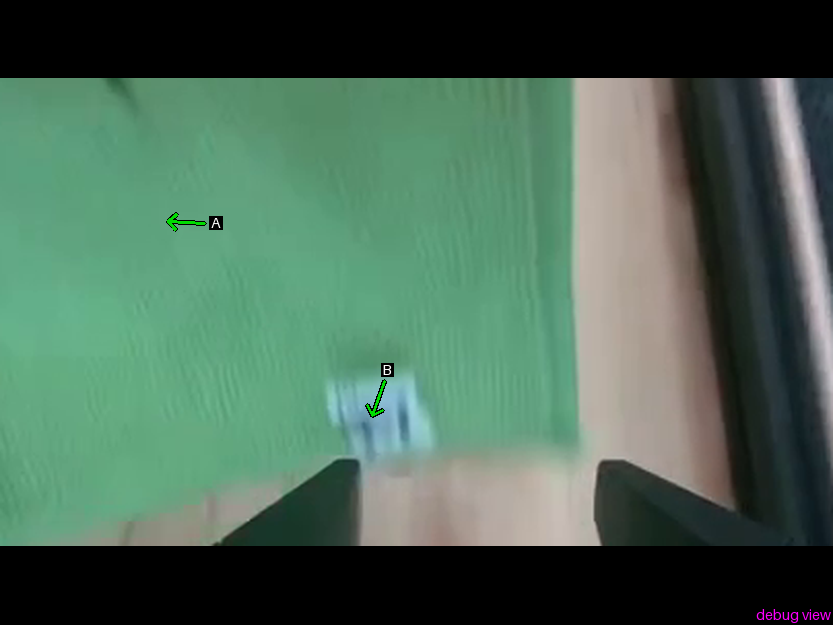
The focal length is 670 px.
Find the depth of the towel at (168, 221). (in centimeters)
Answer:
About 17.6 cm.
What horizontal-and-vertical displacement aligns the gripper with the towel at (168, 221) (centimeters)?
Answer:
Left by 7.6 cm, up by 3.0 cm.
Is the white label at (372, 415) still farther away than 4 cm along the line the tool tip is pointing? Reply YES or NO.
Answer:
YES.
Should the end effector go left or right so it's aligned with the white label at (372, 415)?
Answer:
Left.
